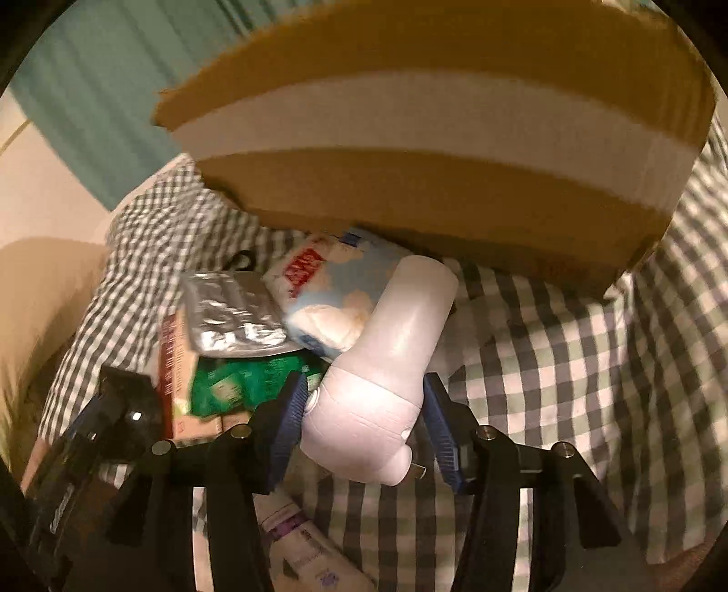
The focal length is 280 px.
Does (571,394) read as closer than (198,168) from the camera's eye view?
Yes

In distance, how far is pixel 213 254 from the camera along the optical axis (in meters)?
0.256

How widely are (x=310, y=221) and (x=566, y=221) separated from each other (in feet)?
0.480

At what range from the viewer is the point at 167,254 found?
0.299 metres

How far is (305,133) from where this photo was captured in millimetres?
99

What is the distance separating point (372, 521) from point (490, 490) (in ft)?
0.299

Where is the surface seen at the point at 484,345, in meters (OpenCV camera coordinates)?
(0.063, 0.021, 0.137)

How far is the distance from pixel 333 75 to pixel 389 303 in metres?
0.092

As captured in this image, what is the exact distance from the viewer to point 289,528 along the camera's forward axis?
4.26 inches

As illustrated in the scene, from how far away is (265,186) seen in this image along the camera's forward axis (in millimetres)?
148

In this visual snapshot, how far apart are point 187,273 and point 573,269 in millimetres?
240

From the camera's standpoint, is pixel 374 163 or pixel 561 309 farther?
pixel 561 309

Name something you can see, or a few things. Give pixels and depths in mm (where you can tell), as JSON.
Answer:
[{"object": "silver blister pack", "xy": [232, 313], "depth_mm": 157}, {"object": "white bottle", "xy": [391, 360], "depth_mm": 102}, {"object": "blue-white pouch", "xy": [336, 292], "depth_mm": 151}, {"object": "green packet", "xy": [241, 386], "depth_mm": 136}, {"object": "cardboard box", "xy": [432, 136], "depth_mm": 80}, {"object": "labelled tube", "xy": [309, 551]}]

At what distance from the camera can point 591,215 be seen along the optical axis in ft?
0.247

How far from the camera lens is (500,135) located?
68mm

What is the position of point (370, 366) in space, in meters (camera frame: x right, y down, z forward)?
(0.002, 0.022, 0.100)

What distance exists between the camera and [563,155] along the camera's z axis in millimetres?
62

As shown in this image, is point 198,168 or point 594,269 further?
point 198,168
